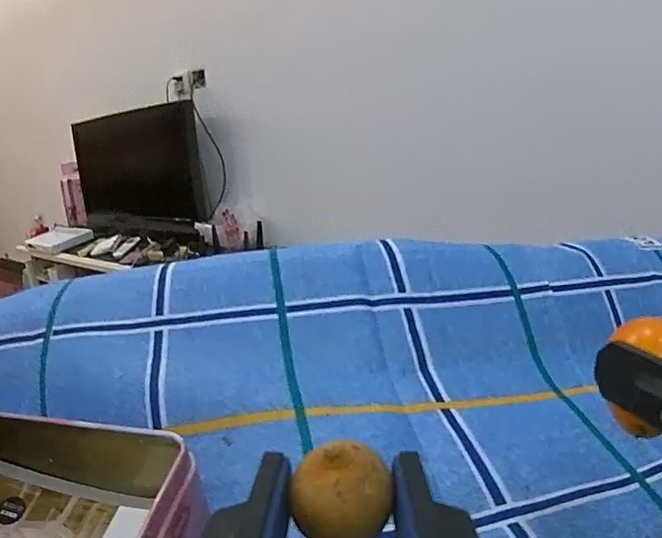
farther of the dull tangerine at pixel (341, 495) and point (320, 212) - point (320, 212)
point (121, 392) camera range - 253 mm
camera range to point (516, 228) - 1258 mm
